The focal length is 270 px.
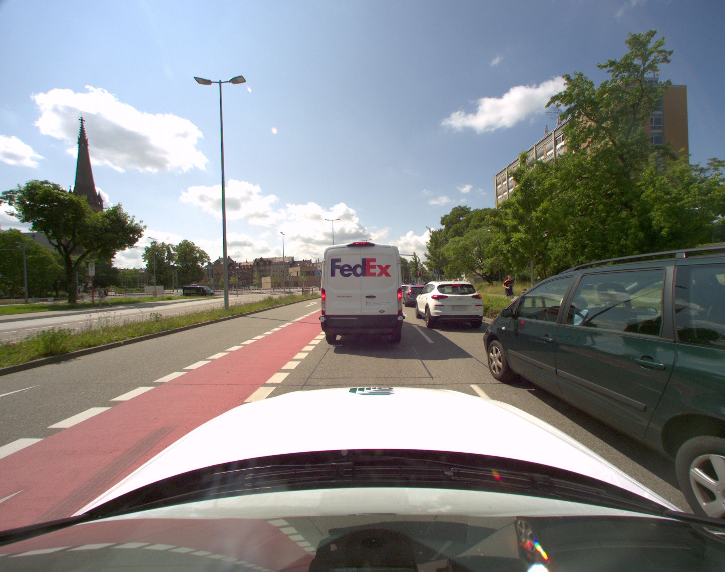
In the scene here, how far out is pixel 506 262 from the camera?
21239mm

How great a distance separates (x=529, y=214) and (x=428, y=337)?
17.8ft

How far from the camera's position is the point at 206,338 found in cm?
791

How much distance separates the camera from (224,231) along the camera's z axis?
14.3 meters

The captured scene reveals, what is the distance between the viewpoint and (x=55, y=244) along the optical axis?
78.8 feet

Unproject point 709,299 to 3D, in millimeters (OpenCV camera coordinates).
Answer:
(2304, 99, 1828)

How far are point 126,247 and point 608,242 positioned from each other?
133 ft

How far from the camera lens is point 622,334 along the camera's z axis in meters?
2.18

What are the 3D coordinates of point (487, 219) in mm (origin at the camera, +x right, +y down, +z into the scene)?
(4309, -2296, 9721)

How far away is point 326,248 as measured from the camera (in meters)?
6.56

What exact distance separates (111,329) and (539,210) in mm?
13530

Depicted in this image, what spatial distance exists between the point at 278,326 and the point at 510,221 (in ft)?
29.5

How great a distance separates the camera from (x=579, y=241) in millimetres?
17767

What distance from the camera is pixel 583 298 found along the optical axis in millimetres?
3076

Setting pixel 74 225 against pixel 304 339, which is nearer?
pixel 304 339

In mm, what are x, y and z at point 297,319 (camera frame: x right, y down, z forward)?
(-3119, 1555, 12077)

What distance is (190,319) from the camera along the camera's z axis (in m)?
10.1

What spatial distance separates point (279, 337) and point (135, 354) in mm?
3249

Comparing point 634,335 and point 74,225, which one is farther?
point 74,225

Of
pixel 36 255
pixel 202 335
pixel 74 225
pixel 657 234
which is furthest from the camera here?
pixel 36 255

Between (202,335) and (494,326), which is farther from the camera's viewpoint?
(202,335)

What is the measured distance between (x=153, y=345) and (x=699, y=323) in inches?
378

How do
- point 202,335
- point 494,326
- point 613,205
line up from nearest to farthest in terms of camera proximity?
point 494,326, point 202,335, point 613,205
